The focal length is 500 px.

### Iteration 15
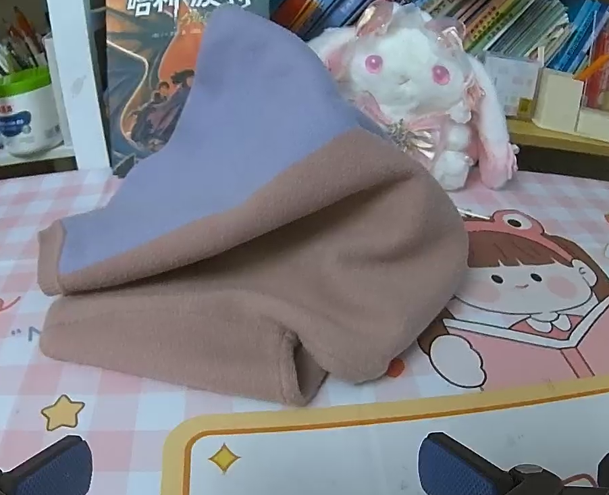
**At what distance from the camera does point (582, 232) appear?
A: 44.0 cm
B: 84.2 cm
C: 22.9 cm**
A

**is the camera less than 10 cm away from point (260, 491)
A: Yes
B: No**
B

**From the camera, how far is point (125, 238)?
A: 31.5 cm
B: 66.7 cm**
A


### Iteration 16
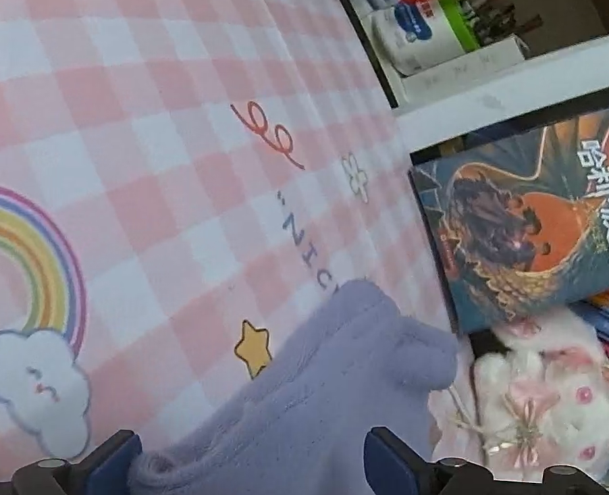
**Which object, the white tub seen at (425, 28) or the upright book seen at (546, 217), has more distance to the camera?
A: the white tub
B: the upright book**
A

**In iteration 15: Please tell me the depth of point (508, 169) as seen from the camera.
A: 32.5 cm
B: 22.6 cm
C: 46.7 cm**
C

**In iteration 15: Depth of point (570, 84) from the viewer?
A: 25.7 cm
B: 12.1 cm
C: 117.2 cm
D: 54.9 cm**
D

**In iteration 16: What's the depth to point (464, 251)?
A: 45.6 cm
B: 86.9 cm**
A

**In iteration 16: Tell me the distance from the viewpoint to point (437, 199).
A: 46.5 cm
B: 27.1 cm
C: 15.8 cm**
A

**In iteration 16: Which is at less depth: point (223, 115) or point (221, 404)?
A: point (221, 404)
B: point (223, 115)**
A

